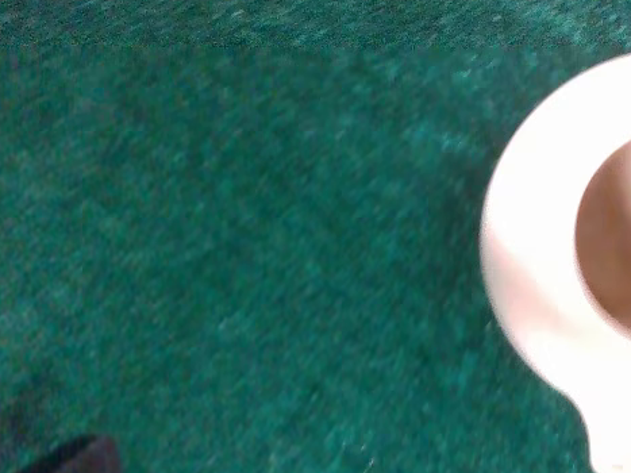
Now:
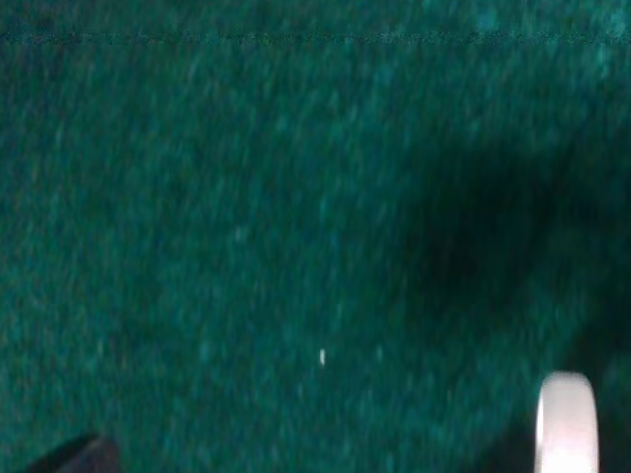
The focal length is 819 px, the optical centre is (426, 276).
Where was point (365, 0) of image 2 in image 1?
out of view
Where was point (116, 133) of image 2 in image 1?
out of view
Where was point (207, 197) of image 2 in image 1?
out of view
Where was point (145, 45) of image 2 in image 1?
out of view
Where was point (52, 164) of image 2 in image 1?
out of view
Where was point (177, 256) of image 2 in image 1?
out of view
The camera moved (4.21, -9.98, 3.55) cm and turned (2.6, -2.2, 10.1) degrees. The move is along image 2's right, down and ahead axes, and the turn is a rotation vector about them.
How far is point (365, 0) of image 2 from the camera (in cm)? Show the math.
Match in image 1: out of view, so can't triangulate
Estimated depth: about 20.2 cm
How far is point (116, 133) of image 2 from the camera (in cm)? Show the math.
Match in image 1: out of view, so can't triangulate
Estimated depth: about 21.0 cm
